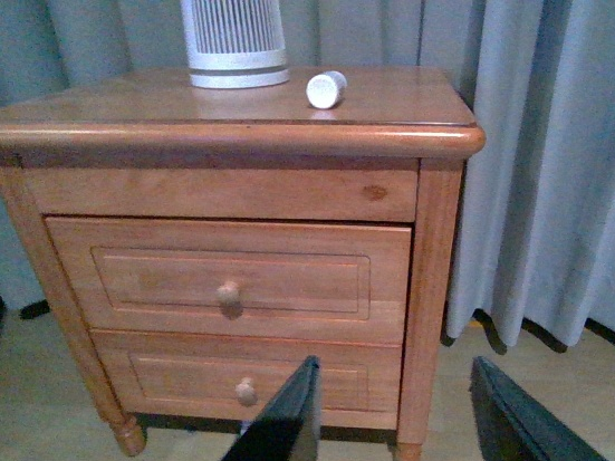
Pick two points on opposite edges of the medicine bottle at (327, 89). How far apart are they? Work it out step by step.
Actual size: about 3.5 cm
Edges: (306, 89), (343, 89)
Size in the image = 343 - 306 = 37 px
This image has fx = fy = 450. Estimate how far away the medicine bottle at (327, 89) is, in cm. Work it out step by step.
Depth = focal length * actual size / size in the image = 450 * 3.5 / 37 = 42.6 cm
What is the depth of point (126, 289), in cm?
50.3
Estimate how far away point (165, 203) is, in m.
0.438
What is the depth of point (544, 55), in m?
0.657
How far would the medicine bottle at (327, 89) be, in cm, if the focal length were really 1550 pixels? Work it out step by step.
Depth = focal length * actual size / size in the image = 1550 * 3.5 / 37 = 146.6 cm
